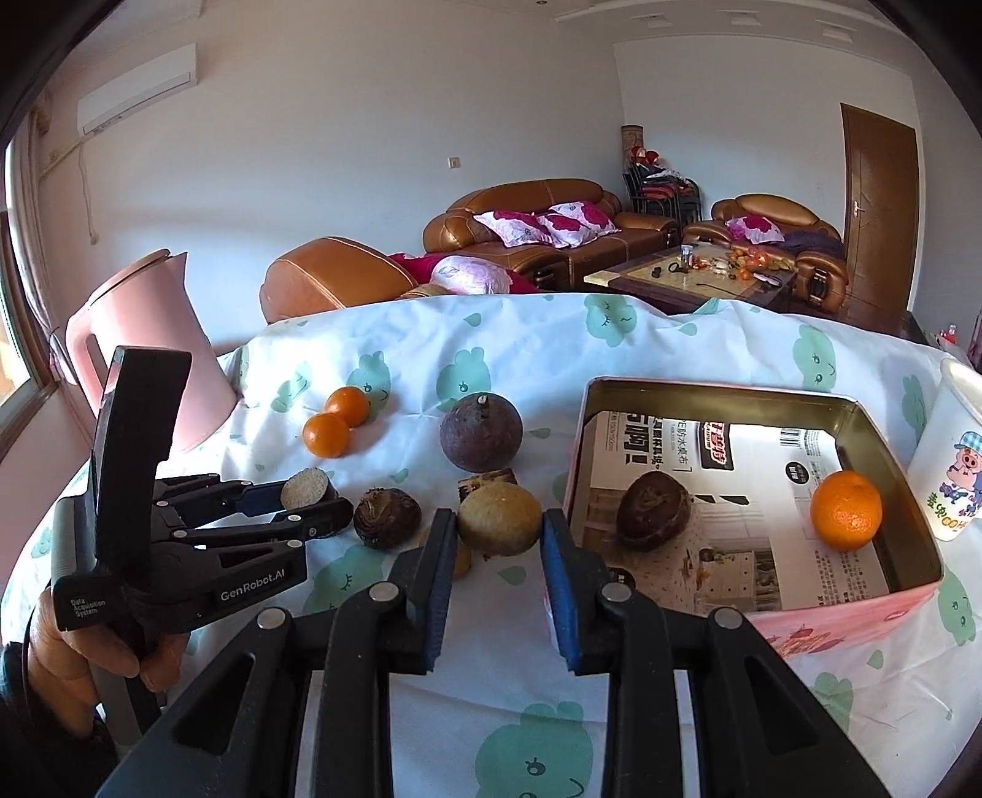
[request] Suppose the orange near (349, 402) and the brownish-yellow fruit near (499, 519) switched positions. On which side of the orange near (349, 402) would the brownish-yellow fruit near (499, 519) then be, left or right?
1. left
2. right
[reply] 1. left
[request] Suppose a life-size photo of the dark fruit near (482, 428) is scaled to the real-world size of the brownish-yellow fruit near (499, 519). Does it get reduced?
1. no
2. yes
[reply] 2. yes
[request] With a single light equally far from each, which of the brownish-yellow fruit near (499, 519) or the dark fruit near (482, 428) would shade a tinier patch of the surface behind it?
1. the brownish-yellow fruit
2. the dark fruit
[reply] 1. the brownish-yellow fruit
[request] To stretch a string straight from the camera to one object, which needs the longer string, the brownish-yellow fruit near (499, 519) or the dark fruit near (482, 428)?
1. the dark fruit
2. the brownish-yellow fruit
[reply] 1. the dark fruit
